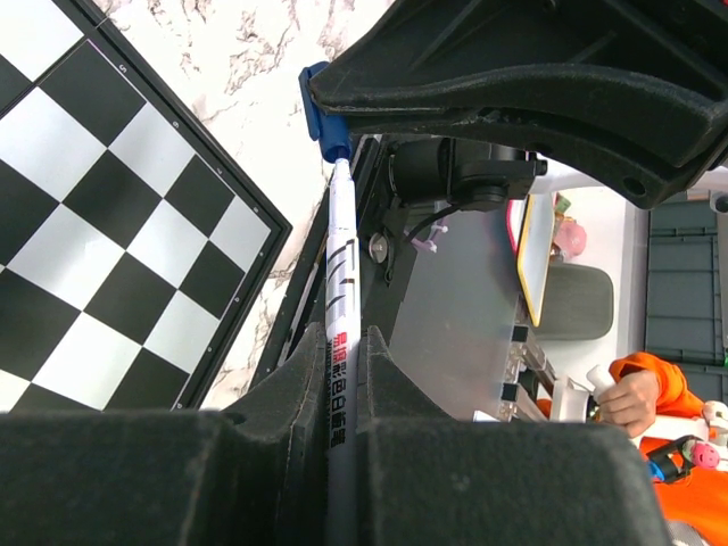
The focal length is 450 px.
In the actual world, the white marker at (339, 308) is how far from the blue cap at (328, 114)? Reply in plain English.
The direct distance between the white marker at (339, 308) and the blue cap at (328, 114) works out to 7.4 cm.

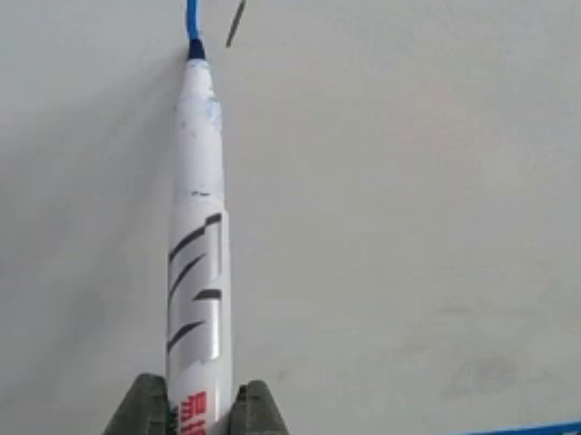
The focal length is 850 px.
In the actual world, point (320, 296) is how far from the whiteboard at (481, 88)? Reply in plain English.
The direct distance between point (320, 296) and the whiteboard at (481, 88) works out to 6.6 cm.

